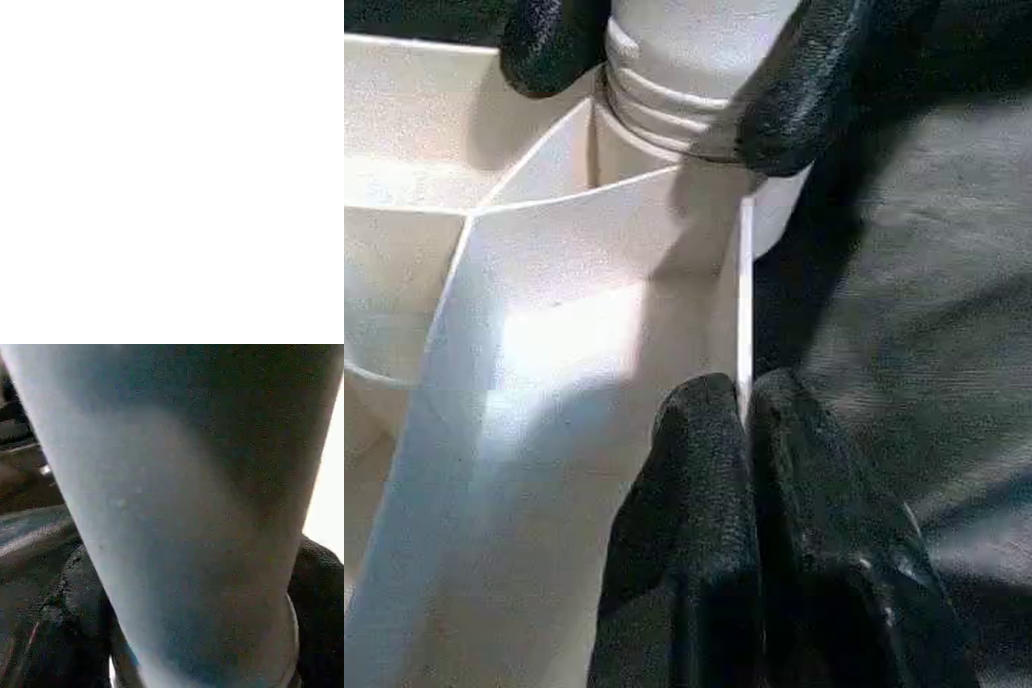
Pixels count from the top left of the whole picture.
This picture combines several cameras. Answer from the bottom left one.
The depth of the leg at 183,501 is 1.6in.
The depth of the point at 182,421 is 1.4in.
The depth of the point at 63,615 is 2.5in.
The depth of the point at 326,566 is 2.9in.
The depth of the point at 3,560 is 8.0in.
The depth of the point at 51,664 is 2.2in.
